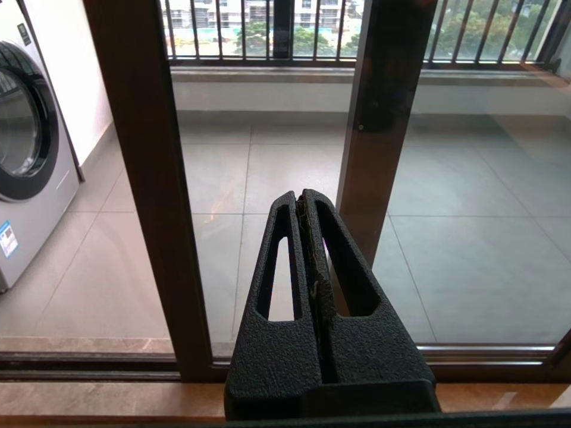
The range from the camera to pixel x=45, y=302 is 1.211 m.
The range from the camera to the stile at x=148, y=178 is 0.595 m.
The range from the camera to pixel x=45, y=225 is 1.360 m.
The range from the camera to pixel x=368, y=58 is 0.523 m.
